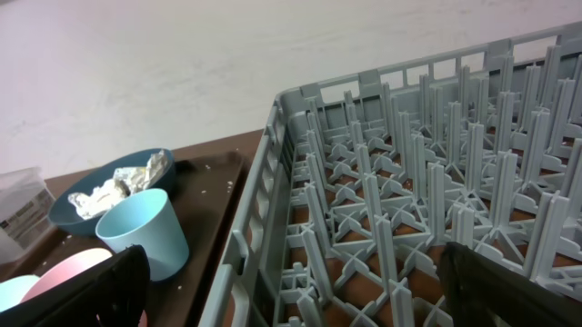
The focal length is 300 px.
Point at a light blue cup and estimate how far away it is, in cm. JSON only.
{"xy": [155, 235], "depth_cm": 30.0}
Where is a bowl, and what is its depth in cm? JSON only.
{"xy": [84, 226], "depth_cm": 41.2}
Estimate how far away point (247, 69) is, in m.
0.56
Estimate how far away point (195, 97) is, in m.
0.60
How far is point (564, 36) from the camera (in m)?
0.41
